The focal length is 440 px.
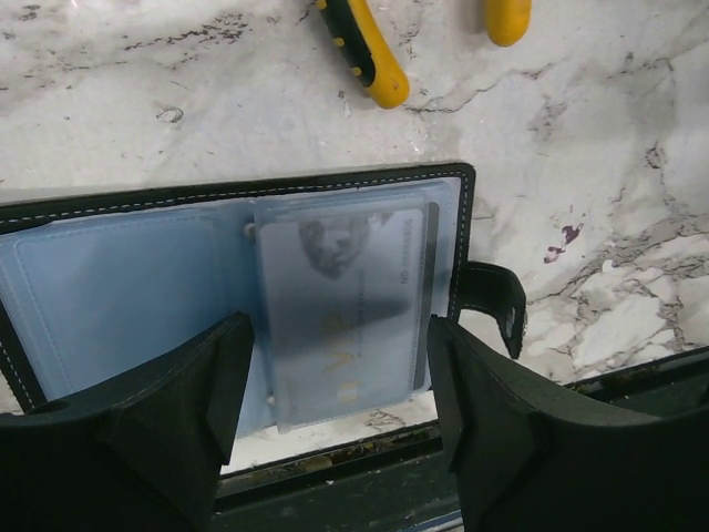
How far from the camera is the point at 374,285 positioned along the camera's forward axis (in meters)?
0.154

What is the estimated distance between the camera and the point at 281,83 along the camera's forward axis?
124 mm

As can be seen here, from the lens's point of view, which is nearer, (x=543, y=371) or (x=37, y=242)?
(x=37, y=242)

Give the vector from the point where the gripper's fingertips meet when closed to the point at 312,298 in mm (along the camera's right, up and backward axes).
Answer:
(-9, 9, 0)

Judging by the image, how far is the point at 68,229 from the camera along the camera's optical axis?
0.383 feet

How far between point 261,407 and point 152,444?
0.316ft

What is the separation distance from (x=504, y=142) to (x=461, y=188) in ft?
0.076

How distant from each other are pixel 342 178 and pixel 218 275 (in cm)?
5.0

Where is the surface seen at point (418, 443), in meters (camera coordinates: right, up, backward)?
(0.032, -0.092, -0.230)

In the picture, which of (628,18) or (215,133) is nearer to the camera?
(215,133)

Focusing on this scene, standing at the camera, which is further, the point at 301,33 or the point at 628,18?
the point at 628,18

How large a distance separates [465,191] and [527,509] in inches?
4.34

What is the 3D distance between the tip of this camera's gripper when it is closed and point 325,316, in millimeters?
7

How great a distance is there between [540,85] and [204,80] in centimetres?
11.0

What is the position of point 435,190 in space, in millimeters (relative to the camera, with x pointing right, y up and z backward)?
(26, 28, -148)

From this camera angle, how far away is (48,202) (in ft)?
0.382

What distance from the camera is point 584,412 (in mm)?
67

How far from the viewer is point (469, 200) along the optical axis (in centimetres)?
15.8

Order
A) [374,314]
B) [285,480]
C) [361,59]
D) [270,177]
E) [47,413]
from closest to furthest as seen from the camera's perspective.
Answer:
[47,413], [361,59], [270,177], [374,314], [285,480]

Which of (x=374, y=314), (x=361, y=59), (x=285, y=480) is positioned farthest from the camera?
(x=285, y=480)

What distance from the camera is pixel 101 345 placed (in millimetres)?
134

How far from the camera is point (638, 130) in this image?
0.171 meters

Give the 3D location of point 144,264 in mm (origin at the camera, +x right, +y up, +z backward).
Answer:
(-64, 2, -128)

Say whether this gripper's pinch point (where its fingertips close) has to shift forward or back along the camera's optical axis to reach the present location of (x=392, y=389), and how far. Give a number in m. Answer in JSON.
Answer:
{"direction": "forward", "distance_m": 0.034}

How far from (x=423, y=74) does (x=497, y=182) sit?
50 mm

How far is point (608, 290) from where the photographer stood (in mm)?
211

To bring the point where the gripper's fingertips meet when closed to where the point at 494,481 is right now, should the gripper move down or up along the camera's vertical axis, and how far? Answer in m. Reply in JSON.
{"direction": "down", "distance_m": 0.020}
